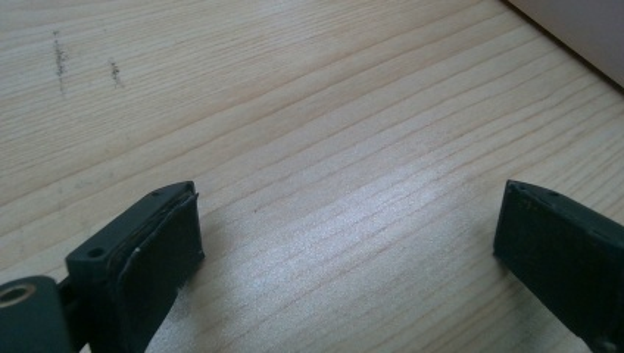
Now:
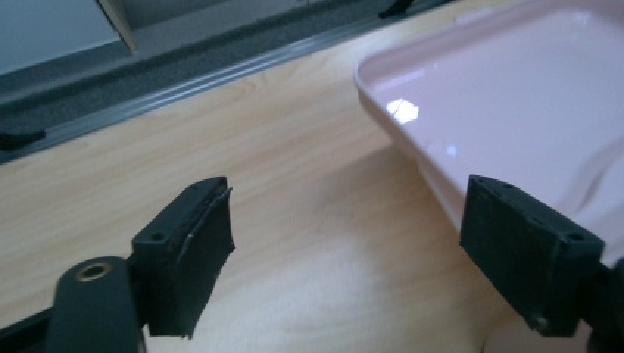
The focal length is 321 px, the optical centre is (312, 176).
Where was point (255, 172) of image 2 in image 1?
out of view
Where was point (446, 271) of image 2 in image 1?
out of view
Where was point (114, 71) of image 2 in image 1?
out of view
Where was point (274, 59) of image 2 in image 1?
out of view
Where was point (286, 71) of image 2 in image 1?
out of view
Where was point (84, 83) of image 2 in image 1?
out of view
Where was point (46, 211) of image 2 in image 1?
out of view
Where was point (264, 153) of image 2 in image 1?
out of view
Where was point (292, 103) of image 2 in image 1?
out of view
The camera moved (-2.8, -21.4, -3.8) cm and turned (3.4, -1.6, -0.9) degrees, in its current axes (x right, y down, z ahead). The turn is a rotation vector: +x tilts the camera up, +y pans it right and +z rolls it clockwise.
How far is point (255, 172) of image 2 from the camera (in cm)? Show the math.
Same point in image 1: out of view, so can't triangulate
Estimated depth: about 28.0 cm
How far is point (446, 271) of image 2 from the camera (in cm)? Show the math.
Same point in image 1: out of view, so can't triangulate
Estimated depth: about 23.3 cm
